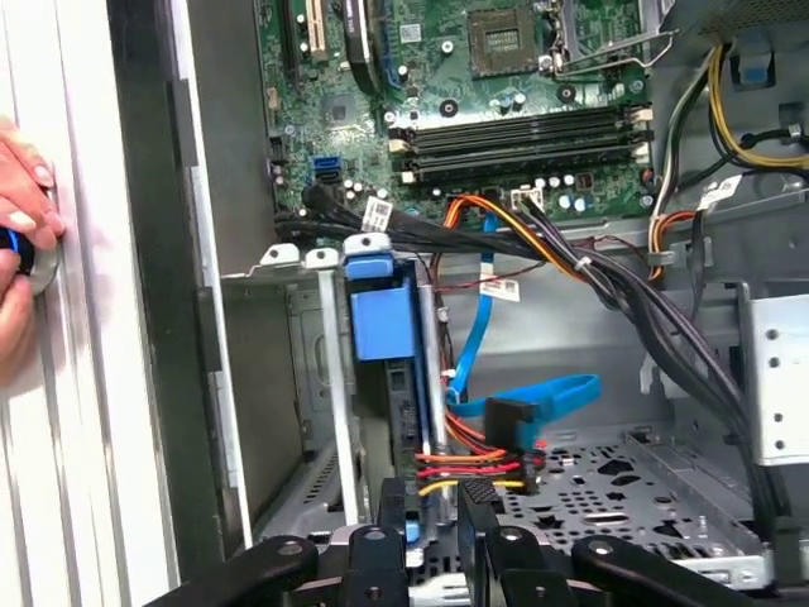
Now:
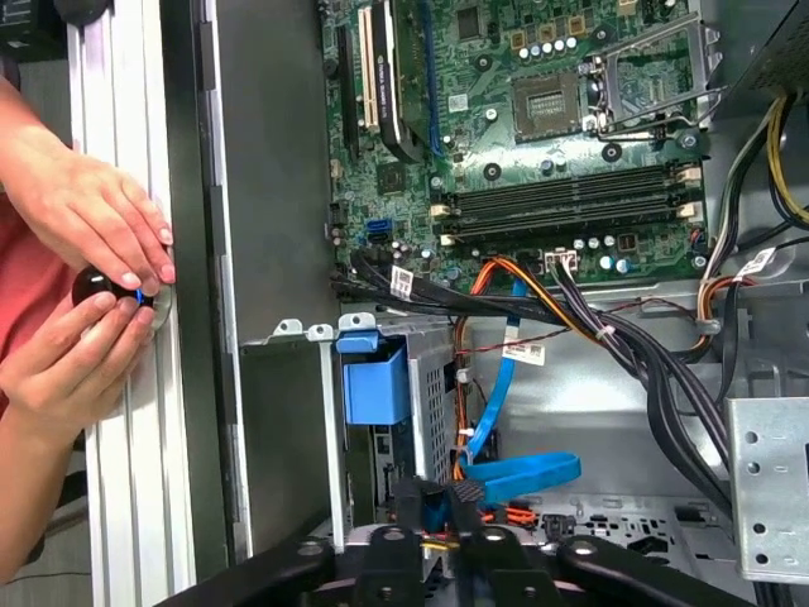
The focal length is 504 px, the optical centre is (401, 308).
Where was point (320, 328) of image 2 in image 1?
[321, 252]
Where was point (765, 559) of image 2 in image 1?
[783, 445]
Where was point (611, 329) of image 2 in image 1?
[587, 260]
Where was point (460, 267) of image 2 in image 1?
[417, 208]
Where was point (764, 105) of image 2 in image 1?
[698, 55]
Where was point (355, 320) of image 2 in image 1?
[365, 242]
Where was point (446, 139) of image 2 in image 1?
[402, 71]
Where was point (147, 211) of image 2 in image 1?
[19, 145]
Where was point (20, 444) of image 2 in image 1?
out of view
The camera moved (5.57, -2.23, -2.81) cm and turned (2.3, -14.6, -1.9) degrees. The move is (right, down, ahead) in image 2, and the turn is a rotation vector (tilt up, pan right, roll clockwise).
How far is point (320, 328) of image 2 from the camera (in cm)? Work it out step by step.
Same point in image 1: (321, 252)
Lens distortion: small
Without the rotation = (321, 252) rotated by (-2.3, 14.6, 1.9) degrees = (452, 272)
Disparity in x = 452 - 320 = 132 px
Pixels from centre = 452 - 401 = 51 px
Depth = (focal length × move right - pixels from centre × move ahead) / disparity = (504 × 5.57 - 51 × (-2.81)) / 132 = (2807.28 - (-143.31)) / 132 = 2950.59 / 132 = 22.4 cm
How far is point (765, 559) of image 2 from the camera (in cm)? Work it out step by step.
Same point in image 1: (783, 445)
Lens distortion: small
Without the rotation = (783, 445) rotated by (-2.3, 14.6, 1.9) degrees = (1042, 529)
Disparity in x = 1042 - 765 = 277 px
Pixels from centre = 1042 - 401 = 641 px
Depth = (focal length × move right - pixels from centre × move ahead) / disparity = (504 × 5.57 - 641 × (-2.81)) / 277 = (2807.28 - (-1801.21)) / 277 = 4608.49 / 277 = 16.6 cm
